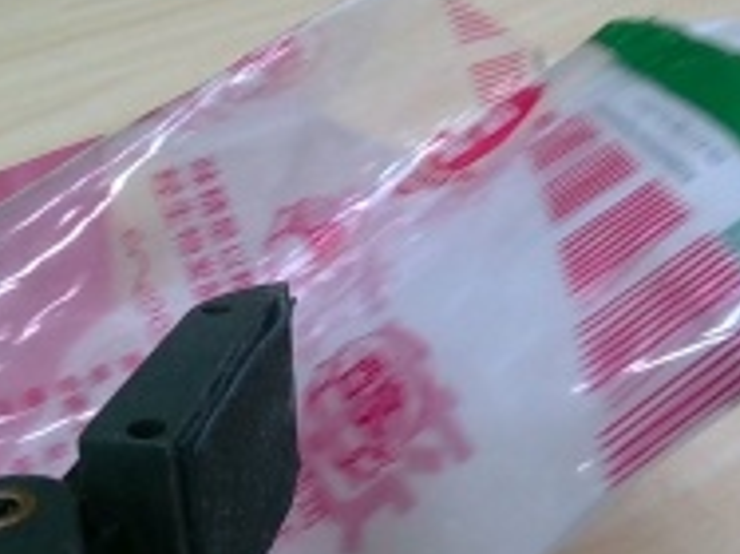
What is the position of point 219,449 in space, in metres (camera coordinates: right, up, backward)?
(-0.013, -0.015, -0.074)

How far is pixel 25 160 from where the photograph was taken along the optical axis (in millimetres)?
246

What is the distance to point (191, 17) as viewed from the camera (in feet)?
0.933

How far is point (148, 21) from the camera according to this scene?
0.937ft

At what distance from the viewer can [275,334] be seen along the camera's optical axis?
0.088 m

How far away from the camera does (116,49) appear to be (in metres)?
0.276

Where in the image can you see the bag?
(536, 247)

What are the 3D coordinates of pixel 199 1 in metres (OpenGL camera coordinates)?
(-0.053, 0.087, -0.290)

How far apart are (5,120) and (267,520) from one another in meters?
0.207

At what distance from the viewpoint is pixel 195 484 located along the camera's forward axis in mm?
70

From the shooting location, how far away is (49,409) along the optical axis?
162 millimetres

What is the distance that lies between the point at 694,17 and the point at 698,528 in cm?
17.0

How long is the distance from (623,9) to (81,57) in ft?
0.542

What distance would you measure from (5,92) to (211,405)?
0.727 feet

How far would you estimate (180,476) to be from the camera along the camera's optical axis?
7.0cm
